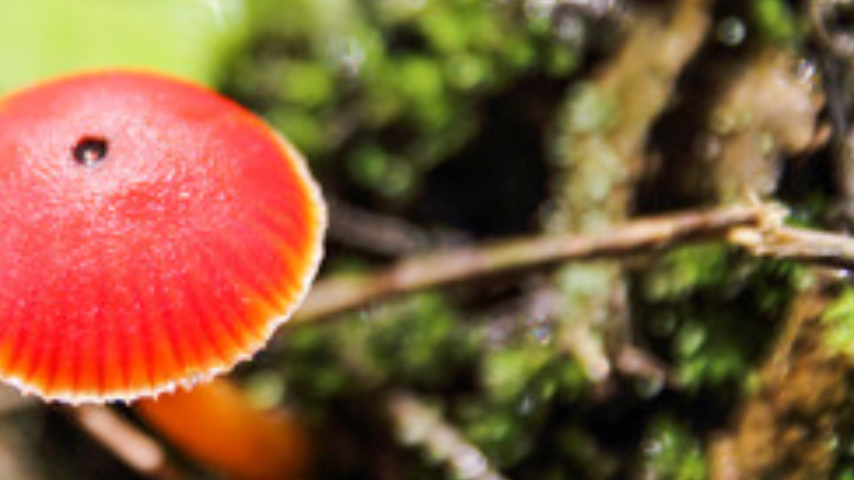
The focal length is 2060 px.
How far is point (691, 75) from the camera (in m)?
0.131
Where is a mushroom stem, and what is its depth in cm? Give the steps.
Location: (232, 436)
Edges: (138, 401), (306, 467)
Size in pixels = √((306 − 138)² + (467 − 401)²) = 180 px
Actual size ≈ 1.2 cm
Depth = focal length × actual size ÷ size in pixels = 2060 × 1.2 ÷ 180 = 13.7 cm
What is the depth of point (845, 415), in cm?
11.5
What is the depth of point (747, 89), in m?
0.127
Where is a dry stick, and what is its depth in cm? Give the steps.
Location: (523, 257)
Edges: (295, 313), (768, 211)
Size in pixels = √((768 − 295)² + (313 − 211)²) = 484 px
Actual size ≈ 3.0 cm
Depth = focal length × actual size ÷ size in pixels = 2060 × 3.0 ÷ 484 = 12.8 cm
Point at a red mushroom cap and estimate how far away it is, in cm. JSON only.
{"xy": [110, 236], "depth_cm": 10.6}
